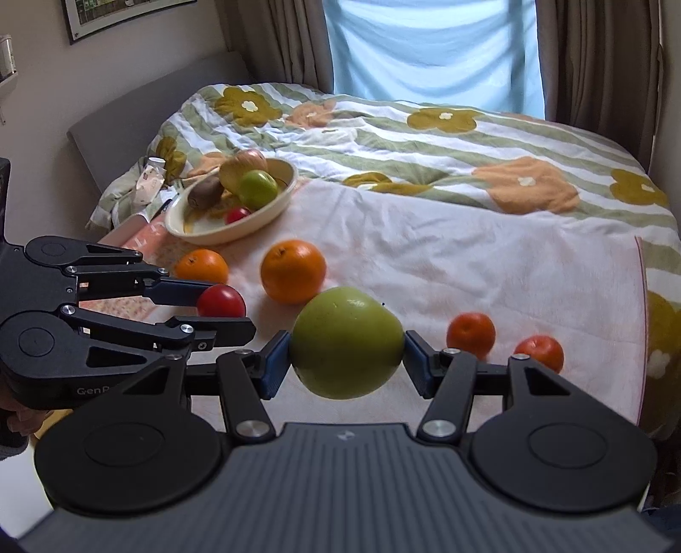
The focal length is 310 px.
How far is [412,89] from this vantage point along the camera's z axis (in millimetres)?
1431

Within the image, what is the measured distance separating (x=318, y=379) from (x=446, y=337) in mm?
129

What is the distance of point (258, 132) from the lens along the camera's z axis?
119.1 centimetres

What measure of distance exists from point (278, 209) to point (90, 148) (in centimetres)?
120.8

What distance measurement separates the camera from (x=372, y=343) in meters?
0.118

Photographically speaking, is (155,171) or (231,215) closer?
(231,215)

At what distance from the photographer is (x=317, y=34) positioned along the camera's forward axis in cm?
136.1

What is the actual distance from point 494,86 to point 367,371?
5.149 feet

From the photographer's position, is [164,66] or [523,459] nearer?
[523,459]

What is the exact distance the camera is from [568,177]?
0.671 meters

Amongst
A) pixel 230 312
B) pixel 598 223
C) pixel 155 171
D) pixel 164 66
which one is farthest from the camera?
pixel 164 66

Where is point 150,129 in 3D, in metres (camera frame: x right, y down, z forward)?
(-0.886, -0.608, 1.165)

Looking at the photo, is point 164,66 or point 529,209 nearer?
point 529,209

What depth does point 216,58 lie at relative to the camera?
1.384 metres

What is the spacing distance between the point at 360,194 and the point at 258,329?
220 mm

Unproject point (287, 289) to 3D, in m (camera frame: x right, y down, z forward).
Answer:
(-0.047, 0.024, 0.263)

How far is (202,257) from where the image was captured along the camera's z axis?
294mm

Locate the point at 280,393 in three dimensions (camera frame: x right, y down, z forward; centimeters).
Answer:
(-4.8, 9.9, 22.1)

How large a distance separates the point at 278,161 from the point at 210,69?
1.409 metres

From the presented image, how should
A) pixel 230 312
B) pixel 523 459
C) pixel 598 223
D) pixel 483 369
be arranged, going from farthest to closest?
pixel 598 223 > pixel 230 312 > pixel 483 369 > pixel 523 459

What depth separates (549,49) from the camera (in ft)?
2.811

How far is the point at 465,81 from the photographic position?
1.270 m

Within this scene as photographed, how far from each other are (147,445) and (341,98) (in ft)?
4.737
